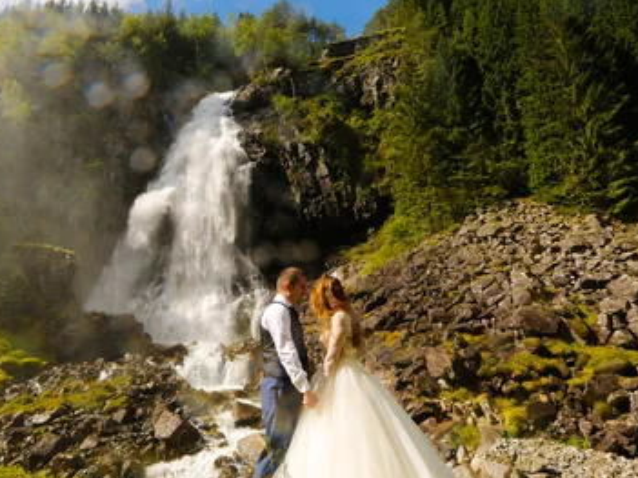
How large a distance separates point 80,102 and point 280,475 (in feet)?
148

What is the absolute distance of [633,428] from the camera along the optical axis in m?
8.27

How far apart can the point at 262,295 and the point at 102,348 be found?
36.6ft

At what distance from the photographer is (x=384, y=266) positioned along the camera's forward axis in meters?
28.5

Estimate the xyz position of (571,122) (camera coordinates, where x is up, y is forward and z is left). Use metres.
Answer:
(6.66, 27.10, -14.10)

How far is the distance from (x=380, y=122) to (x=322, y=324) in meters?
38.6

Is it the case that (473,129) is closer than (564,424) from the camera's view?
No

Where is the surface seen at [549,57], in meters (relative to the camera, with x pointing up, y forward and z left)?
(11.41, 29.51, -14.20)

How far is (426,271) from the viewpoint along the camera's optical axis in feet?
75.6

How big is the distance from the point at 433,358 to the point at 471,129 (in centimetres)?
2334

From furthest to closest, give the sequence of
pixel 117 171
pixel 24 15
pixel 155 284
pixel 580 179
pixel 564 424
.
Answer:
1. pixel 24 15
2. pixel 117 171
3. pixel 155 284
4. pixel 580 179
5. pixel 564 424

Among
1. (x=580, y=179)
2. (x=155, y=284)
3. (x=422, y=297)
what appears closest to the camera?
(x=422, y=297)

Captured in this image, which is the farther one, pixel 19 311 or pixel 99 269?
pixel 99 269

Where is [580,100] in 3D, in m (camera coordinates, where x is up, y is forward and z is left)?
(7.89, 27.08, -14.61)

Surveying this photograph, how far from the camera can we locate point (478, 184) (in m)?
29.7

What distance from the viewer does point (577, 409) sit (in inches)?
385

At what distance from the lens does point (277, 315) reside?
4.64 meters

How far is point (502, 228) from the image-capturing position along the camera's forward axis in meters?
25.1

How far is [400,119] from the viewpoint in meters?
32.7

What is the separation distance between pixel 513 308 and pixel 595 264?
4.75 meters

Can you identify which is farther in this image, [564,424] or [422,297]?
[422,297]

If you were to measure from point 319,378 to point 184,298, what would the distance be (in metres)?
27.1

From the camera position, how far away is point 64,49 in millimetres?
42891
